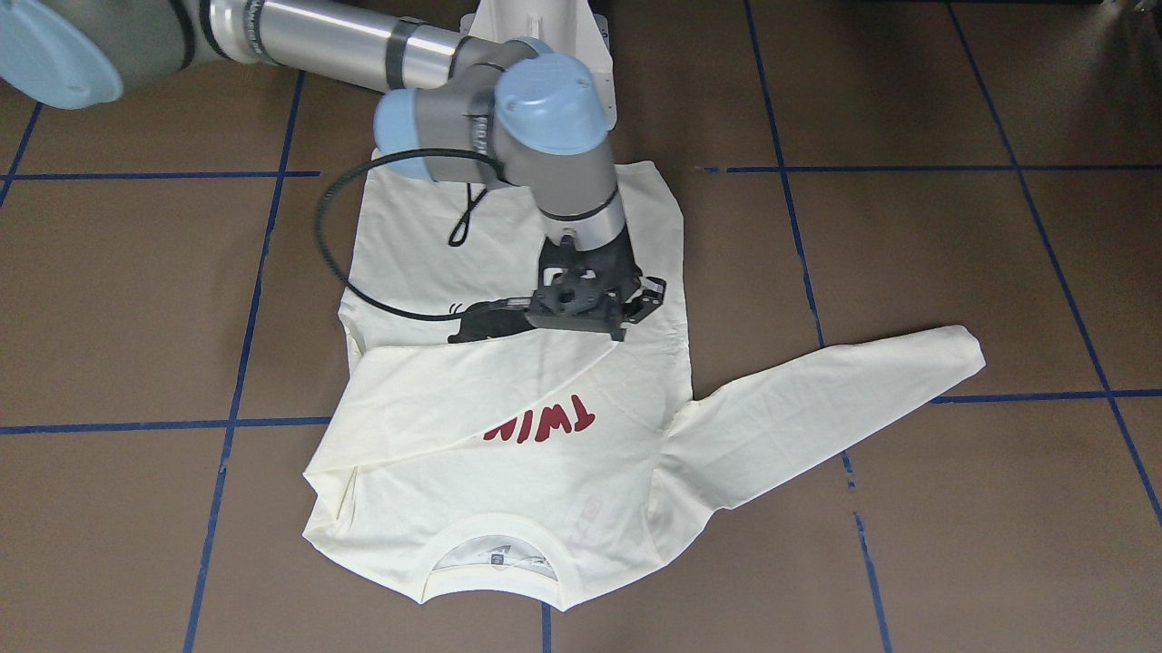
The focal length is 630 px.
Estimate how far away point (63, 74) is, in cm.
56.2
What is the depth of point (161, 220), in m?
0.93
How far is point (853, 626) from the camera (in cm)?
73.2
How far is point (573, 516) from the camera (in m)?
0.78
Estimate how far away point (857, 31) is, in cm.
117.0
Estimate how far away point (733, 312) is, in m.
0.92
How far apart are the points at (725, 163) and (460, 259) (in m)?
0.46
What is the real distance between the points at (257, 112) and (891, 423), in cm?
107.7
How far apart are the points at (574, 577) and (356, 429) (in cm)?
32.6
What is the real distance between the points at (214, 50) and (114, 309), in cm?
42.4
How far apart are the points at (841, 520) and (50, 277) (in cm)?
112.6
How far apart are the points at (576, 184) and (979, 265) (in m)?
0.77
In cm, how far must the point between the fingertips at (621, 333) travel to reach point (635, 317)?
5.9
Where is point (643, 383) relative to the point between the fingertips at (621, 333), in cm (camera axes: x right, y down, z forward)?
3.7, 6.9, 12.1
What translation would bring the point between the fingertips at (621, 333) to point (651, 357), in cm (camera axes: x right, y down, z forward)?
5.0, 3.4, 13.3
